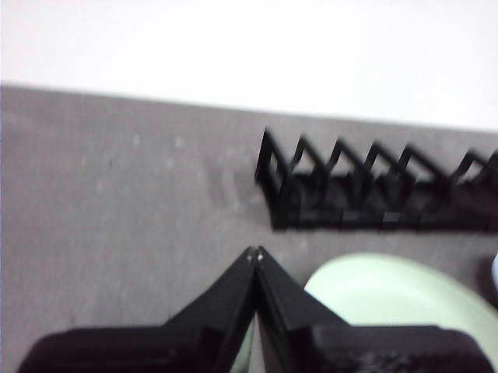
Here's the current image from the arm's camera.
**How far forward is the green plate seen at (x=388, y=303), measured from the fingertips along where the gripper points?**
16.3 centimetres

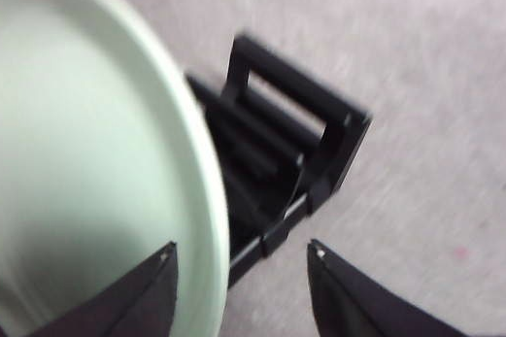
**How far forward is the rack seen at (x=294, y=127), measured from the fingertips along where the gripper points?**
19.5 centimetres

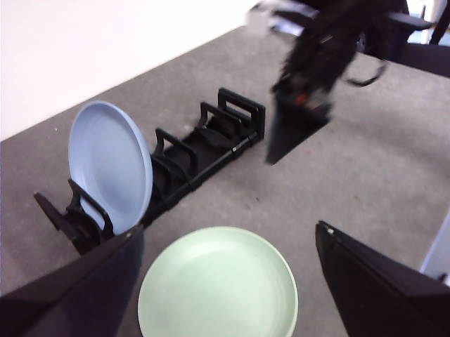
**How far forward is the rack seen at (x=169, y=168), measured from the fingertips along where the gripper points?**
35.7 centimetres

